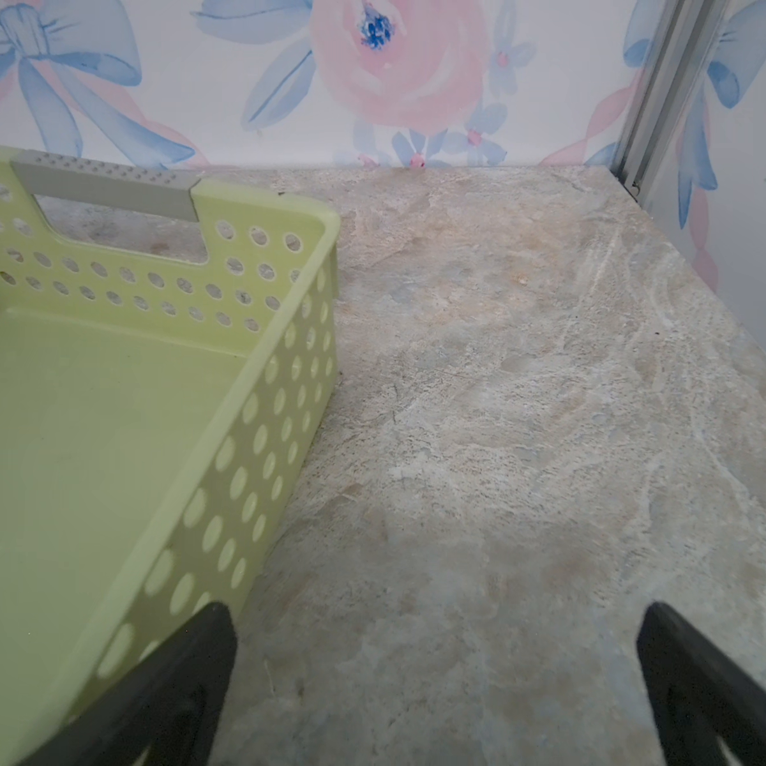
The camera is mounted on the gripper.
Looking through the camera, the light green perforated basket at <90, 394> is about twenty-one centimetres away.
Aligning the TCP with the light green perforated basket at <90, 394> requires a shift to the left.
